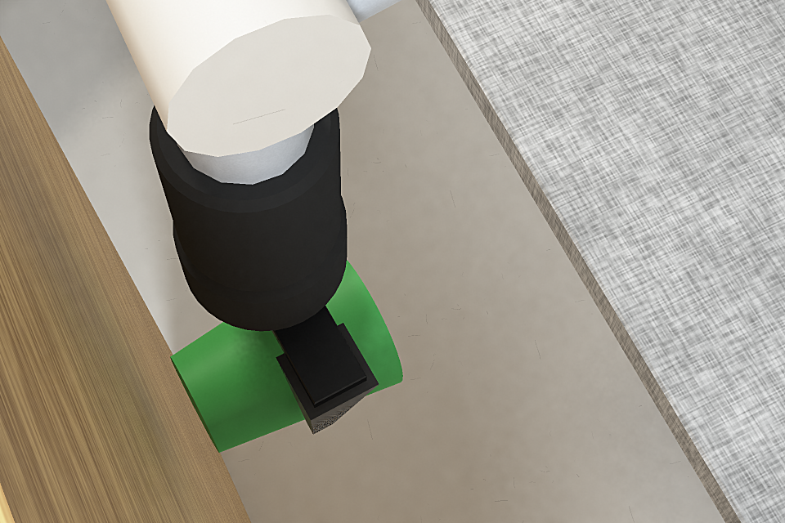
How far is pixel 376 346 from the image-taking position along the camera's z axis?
2.024 ft

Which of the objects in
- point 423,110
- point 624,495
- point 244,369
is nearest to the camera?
point 244,369

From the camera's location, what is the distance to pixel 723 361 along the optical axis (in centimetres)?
75.2

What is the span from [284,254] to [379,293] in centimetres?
116.2

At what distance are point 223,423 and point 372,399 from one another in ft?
3.110

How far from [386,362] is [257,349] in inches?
2.51

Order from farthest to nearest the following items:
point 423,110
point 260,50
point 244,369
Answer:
point 423,110
point 244,369
point 260,50

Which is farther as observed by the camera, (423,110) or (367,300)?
(423,110)

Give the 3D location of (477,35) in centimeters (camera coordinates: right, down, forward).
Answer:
(5.7, -15.1, 84.2)

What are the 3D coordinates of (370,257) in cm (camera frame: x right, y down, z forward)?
(-2.8, -0.6, 162.5)

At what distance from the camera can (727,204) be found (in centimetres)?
79.2

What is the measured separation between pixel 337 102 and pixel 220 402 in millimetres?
277

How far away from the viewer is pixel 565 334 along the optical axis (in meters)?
1.581

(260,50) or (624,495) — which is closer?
(260,50)

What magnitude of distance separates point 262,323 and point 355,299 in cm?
12.5

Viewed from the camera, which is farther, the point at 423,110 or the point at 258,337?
the point at 423,110

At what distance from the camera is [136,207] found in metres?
1.656

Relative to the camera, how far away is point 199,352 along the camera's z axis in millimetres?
617

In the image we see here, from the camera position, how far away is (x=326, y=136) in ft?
1.362

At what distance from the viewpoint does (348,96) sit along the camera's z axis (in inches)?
67.62

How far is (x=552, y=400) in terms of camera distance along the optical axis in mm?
1548

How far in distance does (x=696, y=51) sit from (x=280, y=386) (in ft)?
1.295

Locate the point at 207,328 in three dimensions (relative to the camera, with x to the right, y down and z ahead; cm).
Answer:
(-23.4, 8.4, 159.0)
